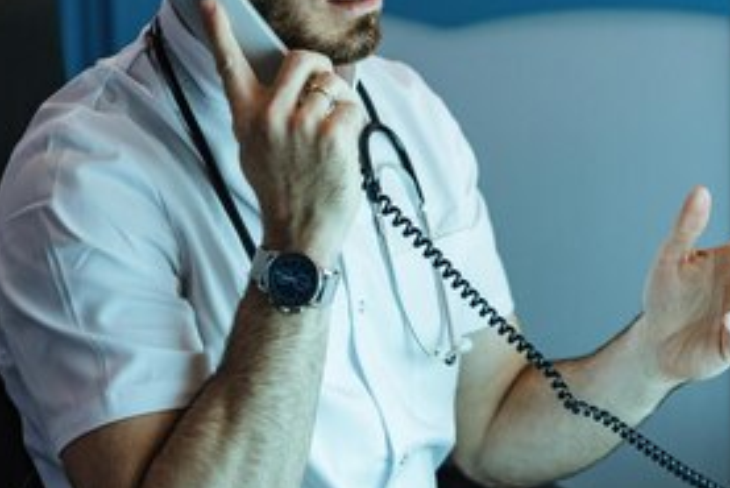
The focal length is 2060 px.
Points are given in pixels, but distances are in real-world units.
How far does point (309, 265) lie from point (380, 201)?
253 millimetres

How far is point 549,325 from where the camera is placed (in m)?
2.34

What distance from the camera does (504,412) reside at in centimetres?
186

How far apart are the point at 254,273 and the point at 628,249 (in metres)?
0.87

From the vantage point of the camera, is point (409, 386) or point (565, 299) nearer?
point (409, 386)

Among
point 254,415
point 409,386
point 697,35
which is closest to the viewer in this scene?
point 254,415

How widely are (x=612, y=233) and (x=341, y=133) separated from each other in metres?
0.84

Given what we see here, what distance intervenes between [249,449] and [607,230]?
0.91 metres

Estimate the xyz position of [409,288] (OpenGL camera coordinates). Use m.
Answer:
(0.04, -0.04, -1.76)

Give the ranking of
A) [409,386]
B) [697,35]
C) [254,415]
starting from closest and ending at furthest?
1. [254,415]
2. [409,386]
3. [697,35]

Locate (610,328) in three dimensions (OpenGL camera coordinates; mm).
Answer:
(275, -95, -2309)

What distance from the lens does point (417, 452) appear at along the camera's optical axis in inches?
68.8

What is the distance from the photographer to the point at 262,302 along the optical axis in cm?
150

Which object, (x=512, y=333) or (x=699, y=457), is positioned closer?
(x=512, y=333)

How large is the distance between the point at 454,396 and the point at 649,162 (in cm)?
53

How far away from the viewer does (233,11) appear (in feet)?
5.31

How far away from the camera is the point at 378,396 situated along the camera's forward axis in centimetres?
169

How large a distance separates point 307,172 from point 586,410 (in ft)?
1.36

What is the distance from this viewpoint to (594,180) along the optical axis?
230 cm

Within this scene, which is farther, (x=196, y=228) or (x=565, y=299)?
(x=565, y=299)

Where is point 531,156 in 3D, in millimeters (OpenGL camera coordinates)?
(187, 98, -2327)

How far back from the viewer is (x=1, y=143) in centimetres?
175

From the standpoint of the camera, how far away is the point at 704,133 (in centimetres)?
224
